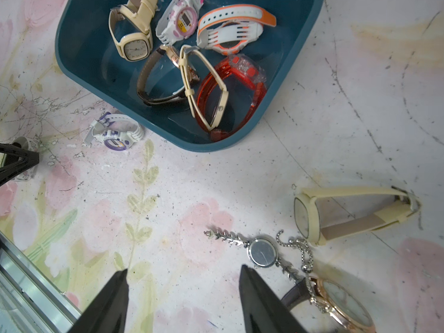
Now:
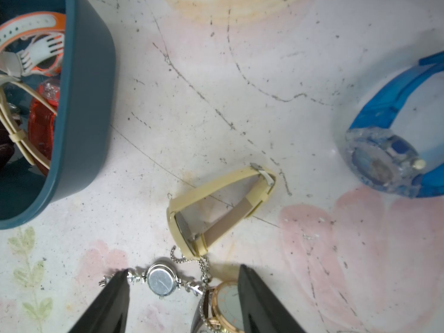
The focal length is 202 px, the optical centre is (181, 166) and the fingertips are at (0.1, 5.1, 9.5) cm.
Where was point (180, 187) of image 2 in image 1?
[307, 183]
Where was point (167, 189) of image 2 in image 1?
[293, 180]
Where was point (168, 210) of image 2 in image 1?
[303, 195]
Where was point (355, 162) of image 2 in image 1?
out of view
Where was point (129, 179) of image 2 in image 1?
[259, 160]
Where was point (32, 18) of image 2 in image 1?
[248, 8]
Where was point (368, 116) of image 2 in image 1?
out of view
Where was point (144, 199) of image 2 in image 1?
[268, 181]
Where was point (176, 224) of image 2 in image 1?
[316, 208]
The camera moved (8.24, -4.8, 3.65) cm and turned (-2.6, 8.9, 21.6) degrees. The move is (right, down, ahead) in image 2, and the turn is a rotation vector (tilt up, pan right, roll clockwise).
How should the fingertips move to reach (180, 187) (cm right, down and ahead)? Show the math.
Same point in image 1: (307, 183)
Lens distortion: small
Without the rotation = (307, 183) rotated by (2.6, -8.9, -21.6) degrees = (264, 135)
Shift in x = 264 - 180 = 84 px
Pixels from centre = 264 - 181 = 83 px
Depth = (focal length · move right - pixels from centre · move ahead) / shift = (202 · 8.24 - 83 · 3.65) / 84 = (1664.48 - 302.95) / 84 = 1361.53 / 84 = 16.2 cm
Right of the camera ≈ -0.1 cm
Down from the camera ≈ 1.5 cm
From the fingertips = (right, down, depth) - fingertips = (-0.1, 1.5, 16.2) - (0.1, 5.1, 9.5) = (-0.2, -3.6, 6.7) cm
Is that point where the fingertips would close? no
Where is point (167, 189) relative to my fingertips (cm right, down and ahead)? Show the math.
Same point in image 1: (293, 180)
Lens distortion: small
Without the rotation = (293, 180) rotated by (2.6, -8.9, -21.6) degrees = (252, 137)
Shift in x = 252 - 167 = 85 px
Pixels from centre = 252 - 181 = 71 px
Depth = (focal length · move right - pixels from centre · move ahead) / shift = (202 · 8.24 - 71 · 3.65) / 85 = (1664.48 - 259.15) / 85 = 1405.33 / 85 = 16.5 cm
Right of the camera ≈ -1.2 cm
Down from the camera ≈ 1.7 cm
From the fingertips = (right, down, depth) - fingertips = (-1.2, 1.7, 16.5) - (0.1, 5.1, 9.5) = (-1.3, -3.4, 7.0) cm
Is that point where the fingertips would close? no
